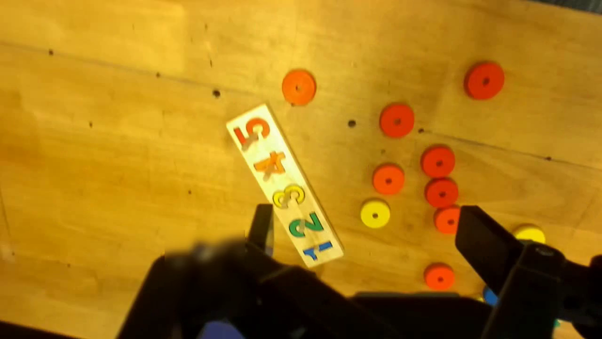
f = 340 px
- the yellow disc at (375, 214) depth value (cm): 42.9
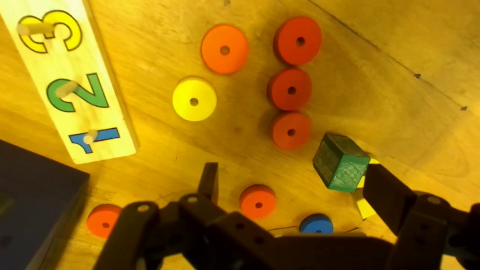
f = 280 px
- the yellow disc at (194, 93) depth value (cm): 22.4
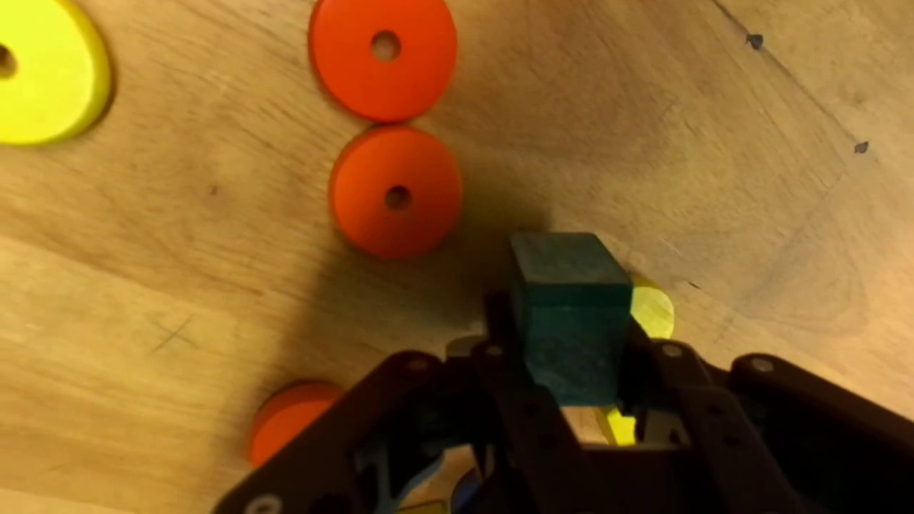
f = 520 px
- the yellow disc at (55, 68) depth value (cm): 11.3
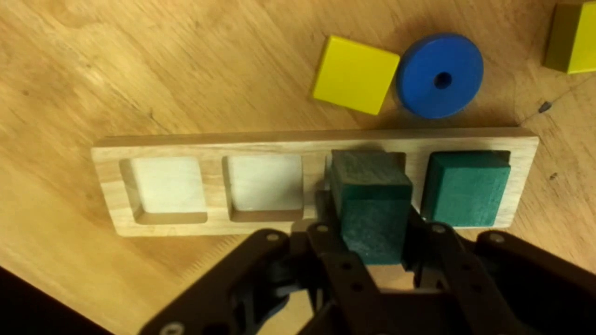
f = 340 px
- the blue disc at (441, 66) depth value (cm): 15.0
